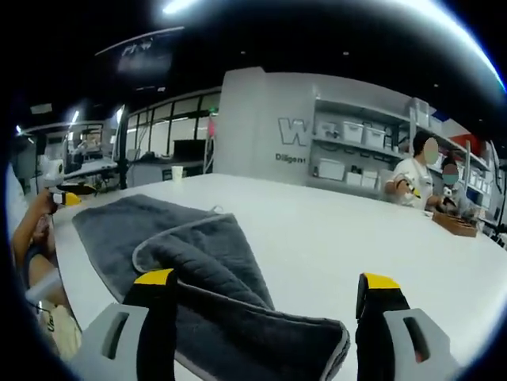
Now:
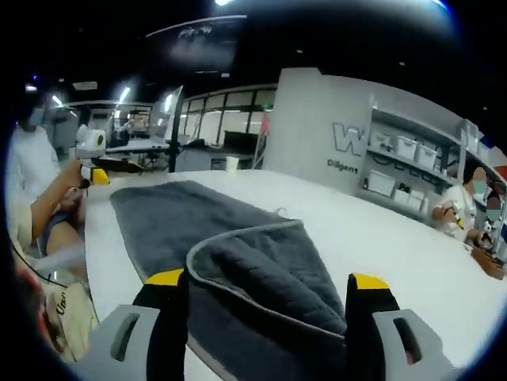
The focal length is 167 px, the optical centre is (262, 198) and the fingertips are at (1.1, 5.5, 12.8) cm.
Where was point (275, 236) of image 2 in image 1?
[206, 230]
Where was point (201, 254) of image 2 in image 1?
[143, 253]
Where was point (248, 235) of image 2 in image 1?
[181, 232]
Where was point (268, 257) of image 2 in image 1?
[199, 249]
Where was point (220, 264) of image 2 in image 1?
[159, 259]
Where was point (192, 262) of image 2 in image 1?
[137, 259]
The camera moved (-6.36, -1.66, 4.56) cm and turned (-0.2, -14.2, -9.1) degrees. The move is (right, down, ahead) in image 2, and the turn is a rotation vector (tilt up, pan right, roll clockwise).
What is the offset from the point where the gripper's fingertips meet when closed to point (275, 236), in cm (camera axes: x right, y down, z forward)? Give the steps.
Same point in image 1: (206, 230)
Lens distortion: too large to triangulate
Depth ≈ 30.2 cm
Right of the camera = (x - centre x) * depth / focal length = (275 - 262) * 30.2 / 167 = 2.4 cm
Down from the camera = (y - centre y) * depth / focal length = (236 - 198) * 30.2 / 167 = 6.9 cm
Offset = (right, down, depth) - fingertips = (2.4, 6.9, 30.2) - (1.1, 5.5, 12.8) = (1.3, 1.4, 17.4) cm
Between the fingers? no
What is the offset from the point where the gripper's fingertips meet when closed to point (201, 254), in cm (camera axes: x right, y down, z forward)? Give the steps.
Same point in image 1: (143, 253)
Lens distortion: too large to triangulate
Depth ≈ 20.7 cm
Right of the camera ≈ -8.2 cm
Down from the camera ≈ 7.7 cm
Offset = (right, down, depth) - fingertips = (-8.2, 7.7, 20.7) - (1.1, 5.5, 12.8) = (-9.3, 2.2, 7.9) cm
Between the fingers? no
